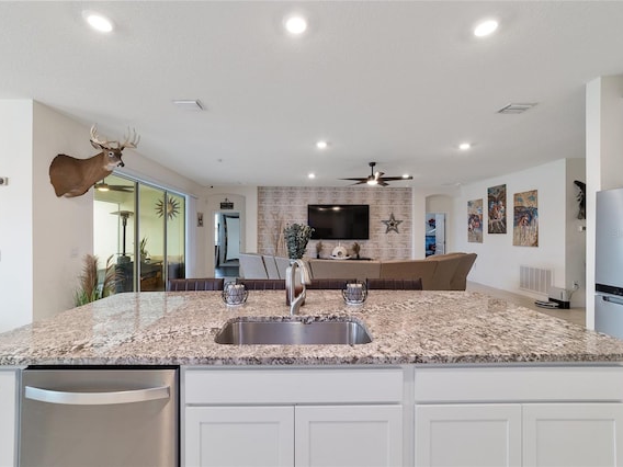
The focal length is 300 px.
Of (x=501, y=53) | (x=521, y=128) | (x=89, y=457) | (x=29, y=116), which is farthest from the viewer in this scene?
(x=521, y=128)

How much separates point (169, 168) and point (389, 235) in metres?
5.66

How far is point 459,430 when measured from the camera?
1.05 metres

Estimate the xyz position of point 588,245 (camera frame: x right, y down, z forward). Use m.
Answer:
(2.24, 0.09, 2.51)

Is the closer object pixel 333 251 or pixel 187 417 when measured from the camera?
pixel 187 417

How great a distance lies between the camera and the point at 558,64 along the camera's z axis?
2.19 metres

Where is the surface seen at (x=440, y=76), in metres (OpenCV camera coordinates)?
(0.97, -1.20, 2.30)

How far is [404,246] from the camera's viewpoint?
8.18 metres

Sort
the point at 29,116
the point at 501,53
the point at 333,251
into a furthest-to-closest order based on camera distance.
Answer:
the point at 333,251, the point at 29,116, the point at 501,53

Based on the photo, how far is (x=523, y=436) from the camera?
1.05m

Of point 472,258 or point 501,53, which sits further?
point 472,258

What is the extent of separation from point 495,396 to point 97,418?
137 cm

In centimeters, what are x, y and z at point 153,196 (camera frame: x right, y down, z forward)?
(-295, -68, 541)

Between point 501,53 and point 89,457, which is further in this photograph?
point 501,53

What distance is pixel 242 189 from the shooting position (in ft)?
25.9

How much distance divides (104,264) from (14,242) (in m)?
1.30

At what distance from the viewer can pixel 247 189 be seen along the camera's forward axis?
787 cm

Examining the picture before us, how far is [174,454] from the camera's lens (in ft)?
3.31

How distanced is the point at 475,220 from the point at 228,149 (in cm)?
617

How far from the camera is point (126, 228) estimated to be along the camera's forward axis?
4.52 meters

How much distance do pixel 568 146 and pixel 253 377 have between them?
5.33m

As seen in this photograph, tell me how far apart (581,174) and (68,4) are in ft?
22.1

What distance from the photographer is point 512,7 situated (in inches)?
63.3
